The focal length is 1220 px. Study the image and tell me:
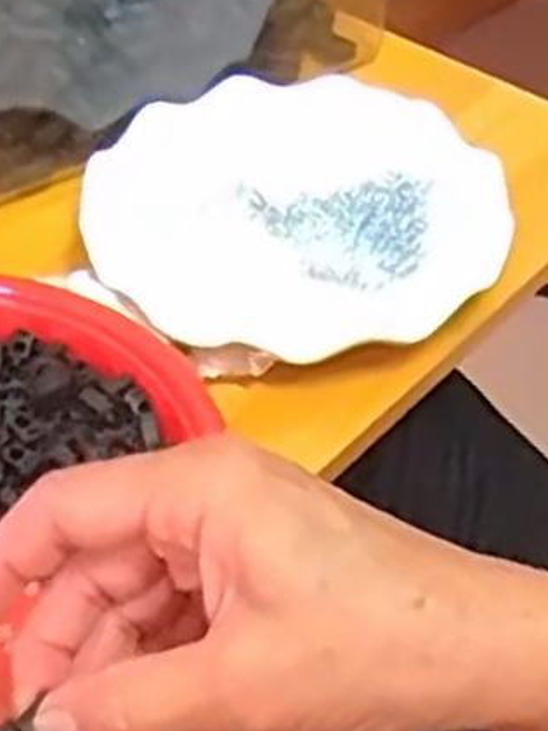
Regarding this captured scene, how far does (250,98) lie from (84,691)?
37.0 centimetres

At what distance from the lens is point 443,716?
0.915ft

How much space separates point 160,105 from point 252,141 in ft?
0.159

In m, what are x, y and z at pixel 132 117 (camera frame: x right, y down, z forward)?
(-0.069, -0.121, 0.592)

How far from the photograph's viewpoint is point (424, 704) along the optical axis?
278mm

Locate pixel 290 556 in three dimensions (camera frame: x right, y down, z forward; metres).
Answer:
(0.004, 0.044, 0.282)

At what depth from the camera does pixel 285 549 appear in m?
0.282

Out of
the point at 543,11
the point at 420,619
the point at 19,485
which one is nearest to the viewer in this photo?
the point at 420,619

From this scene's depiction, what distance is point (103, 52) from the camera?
0.623 metres

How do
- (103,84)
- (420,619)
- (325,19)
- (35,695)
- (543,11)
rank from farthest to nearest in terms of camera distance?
(543,11) > (325,19) > (103,84) > (35,695) > (420,619)

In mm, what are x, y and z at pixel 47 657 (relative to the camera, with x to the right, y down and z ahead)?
(-59, 76, 315)

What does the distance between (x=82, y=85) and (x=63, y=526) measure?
1.211 ft

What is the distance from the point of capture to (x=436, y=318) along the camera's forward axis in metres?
0.498

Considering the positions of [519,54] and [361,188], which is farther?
[519,54]

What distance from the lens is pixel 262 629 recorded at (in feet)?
0.907

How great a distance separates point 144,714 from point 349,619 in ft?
0.175

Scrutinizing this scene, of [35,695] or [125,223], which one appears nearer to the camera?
[35,695]

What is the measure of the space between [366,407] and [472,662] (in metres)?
0.215

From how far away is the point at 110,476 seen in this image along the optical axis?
0.296m

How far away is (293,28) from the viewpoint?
0.670 meters

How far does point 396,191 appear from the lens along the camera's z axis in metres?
0.570

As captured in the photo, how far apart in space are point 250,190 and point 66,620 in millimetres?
295

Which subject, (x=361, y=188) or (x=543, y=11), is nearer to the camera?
(x=361, y=188)
